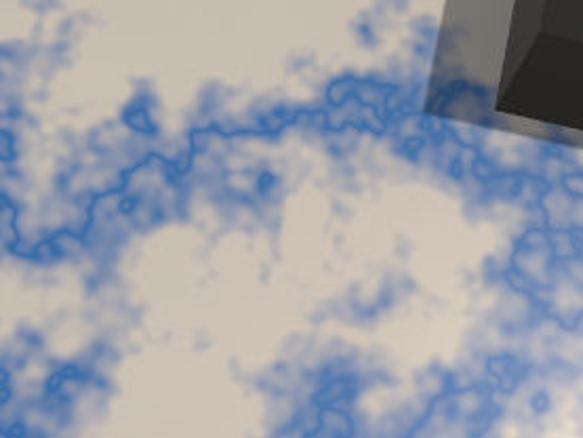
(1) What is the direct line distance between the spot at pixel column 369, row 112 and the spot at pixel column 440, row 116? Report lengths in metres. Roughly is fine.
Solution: About 0.01 m
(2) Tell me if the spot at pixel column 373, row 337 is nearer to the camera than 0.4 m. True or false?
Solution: True
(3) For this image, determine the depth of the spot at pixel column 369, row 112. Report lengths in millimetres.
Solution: About 199 mm
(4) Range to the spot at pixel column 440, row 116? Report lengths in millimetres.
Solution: About 200 mm
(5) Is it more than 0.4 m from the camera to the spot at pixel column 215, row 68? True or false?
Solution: False
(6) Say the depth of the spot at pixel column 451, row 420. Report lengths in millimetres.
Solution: About 188 mm
